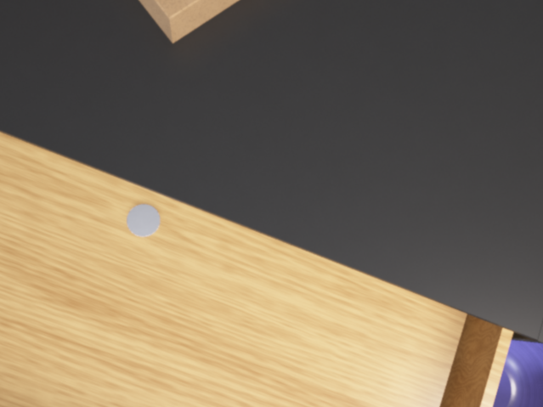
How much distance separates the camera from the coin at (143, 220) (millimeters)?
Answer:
444
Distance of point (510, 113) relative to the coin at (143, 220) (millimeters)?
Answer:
273
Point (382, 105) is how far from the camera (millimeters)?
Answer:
390
